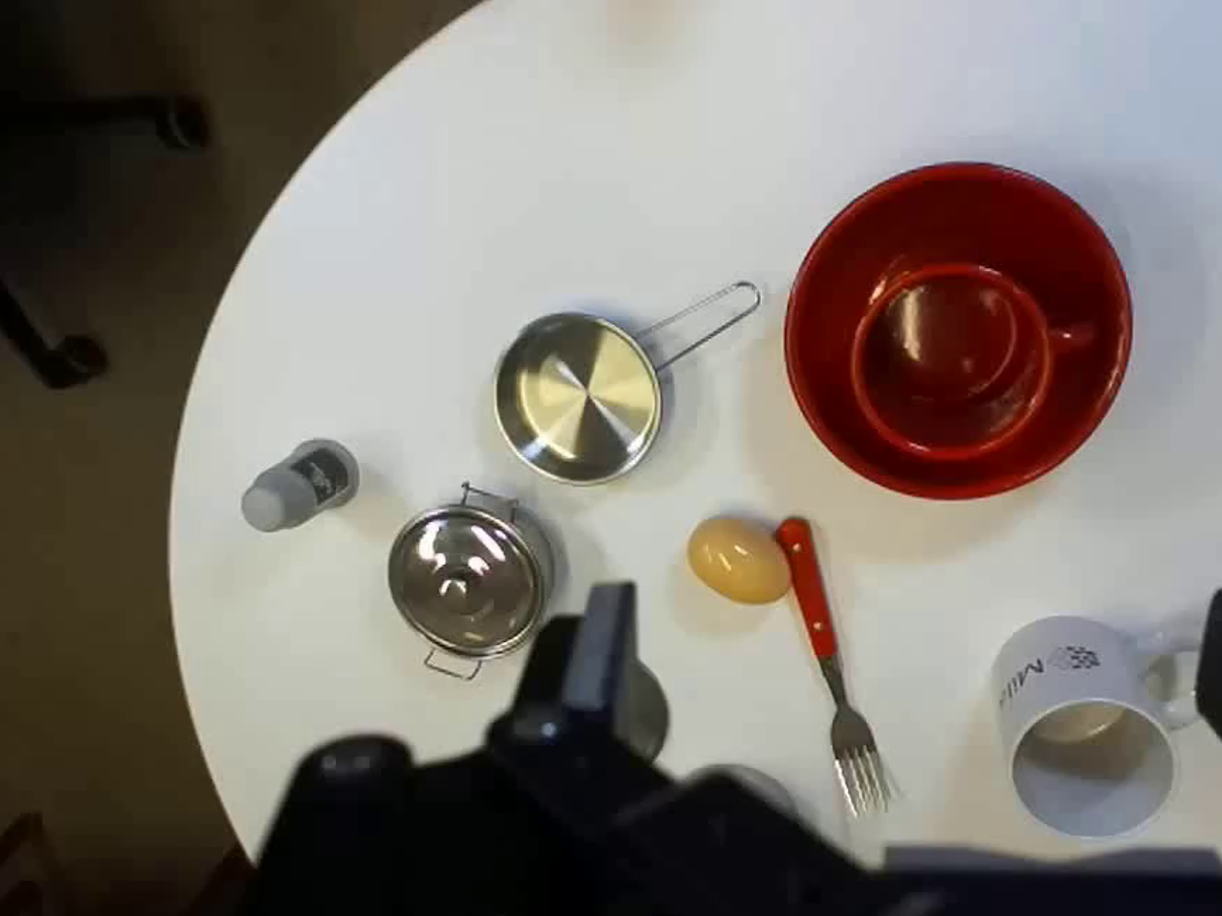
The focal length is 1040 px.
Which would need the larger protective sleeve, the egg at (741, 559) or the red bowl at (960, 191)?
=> the red bowl
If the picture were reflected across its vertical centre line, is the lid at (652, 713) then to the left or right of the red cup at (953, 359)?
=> right
